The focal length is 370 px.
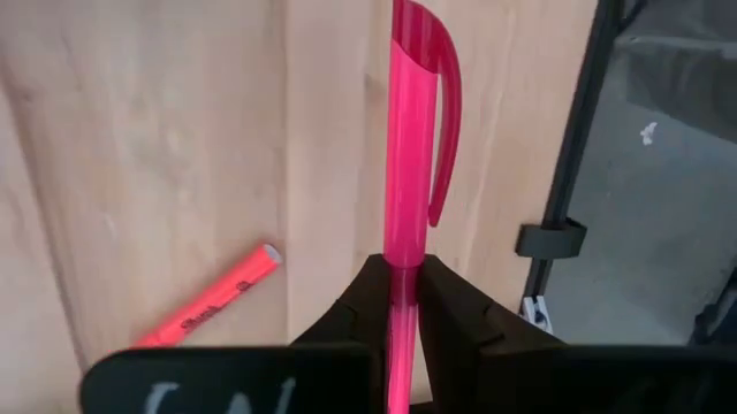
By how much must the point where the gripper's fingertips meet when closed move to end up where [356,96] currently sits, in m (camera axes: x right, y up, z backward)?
(-0.019, 0.089, -0.118)

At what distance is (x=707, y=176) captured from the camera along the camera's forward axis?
322 millimetres

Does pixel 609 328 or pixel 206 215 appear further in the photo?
pixel 609 328

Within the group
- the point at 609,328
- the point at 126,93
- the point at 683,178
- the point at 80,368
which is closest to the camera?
the point at 126,93

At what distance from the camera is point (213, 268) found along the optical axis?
247 mm

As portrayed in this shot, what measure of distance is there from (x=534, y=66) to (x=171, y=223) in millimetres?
257

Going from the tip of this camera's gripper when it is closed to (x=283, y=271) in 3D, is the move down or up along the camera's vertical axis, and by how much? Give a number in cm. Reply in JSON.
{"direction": "down", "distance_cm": 2.4}

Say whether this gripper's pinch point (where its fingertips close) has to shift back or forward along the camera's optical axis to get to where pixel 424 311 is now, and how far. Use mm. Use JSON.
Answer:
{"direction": "back", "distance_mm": 20}

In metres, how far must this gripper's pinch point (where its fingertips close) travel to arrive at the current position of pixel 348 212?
0.15

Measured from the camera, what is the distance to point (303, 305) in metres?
0.27

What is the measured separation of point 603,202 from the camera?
30.4cm

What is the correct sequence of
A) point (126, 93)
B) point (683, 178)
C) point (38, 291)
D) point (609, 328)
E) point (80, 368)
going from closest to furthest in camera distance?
point (126, 93)
point (38, 291)
point (80, 368)
point (683, 178)
point (609, 328)

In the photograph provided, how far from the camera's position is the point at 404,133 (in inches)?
3.44

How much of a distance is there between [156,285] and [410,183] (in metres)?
0.22

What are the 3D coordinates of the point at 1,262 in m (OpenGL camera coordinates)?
(-0.216, -0.030, -0.215)

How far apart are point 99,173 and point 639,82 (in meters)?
0.36

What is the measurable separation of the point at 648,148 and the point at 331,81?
25.8cm

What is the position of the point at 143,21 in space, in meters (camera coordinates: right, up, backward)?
(-0.117, 0.097, -0.189)

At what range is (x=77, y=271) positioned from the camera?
0.747ft

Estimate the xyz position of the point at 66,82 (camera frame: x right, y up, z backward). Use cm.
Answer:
(-15.8, 6.6, -19.0)

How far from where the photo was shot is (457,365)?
0.07 meters

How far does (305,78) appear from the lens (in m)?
0.22

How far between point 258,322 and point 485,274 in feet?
0.59

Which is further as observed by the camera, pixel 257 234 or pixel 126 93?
pixel 257 234

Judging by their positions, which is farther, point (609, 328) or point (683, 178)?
point (609, 328)

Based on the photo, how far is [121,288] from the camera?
0.24m

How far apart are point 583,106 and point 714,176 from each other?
16.6 centimetres
